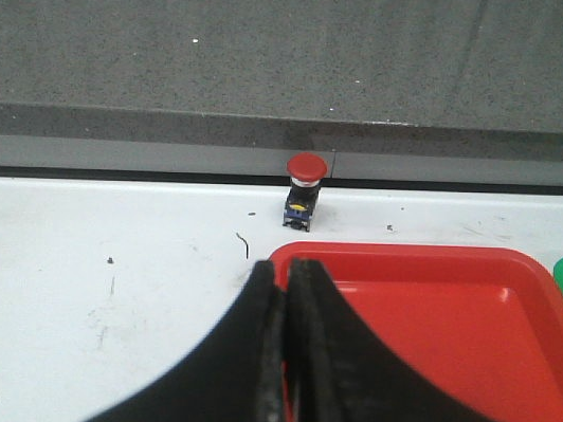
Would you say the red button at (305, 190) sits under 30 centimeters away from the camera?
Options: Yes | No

No

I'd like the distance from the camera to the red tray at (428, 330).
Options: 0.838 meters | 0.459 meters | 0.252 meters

0.459 meters

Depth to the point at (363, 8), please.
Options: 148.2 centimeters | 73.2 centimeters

73.2 centimeters

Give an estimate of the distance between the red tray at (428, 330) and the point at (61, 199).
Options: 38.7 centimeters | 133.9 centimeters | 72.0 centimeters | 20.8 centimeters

38.7 centimeters

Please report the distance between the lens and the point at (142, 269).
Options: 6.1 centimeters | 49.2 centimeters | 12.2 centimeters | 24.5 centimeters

49.2 centimeters

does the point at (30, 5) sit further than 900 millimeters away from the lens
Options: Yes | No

No

